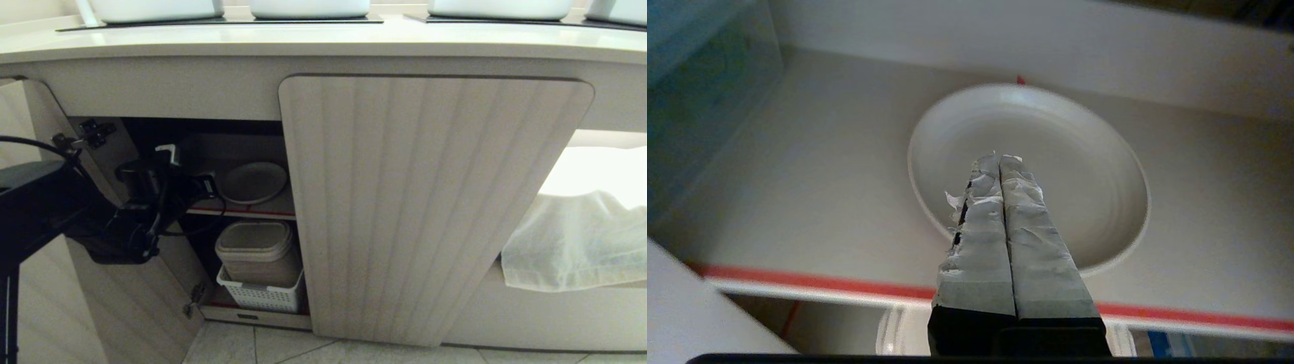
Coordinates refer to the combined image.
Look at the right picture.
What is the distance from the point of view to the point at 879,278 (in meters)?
0.211

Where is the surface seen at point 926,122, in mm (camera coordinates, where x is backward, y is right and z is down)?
(-276, -37, -54)

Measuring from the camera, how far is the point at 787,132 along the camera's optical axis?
0.271m

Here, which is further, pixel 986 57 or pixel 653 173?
pixel 986 57

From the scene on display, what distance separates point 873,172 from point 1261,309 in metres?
0.315

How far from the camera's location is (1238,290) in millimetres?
252

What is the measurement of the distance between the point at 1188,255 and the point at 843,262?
264mm

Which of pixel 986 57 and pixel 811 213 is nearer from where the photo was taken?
pixel 811 213

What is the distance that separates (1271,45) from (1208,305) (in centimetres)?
28.3

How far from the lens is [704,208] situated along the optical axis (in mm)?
220

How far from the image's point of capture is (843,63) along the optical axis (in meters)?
0.341

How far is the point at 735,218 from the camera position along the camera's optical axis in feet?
0.717

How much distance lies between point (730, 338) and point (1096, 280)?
26.9 centimetres

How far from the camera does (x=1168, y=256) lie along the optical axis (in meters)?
0.259

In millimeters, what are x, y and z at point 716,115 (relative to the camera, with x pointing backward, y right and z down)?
(-258, -203, -56)

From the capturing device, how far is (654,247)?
0.167 meters
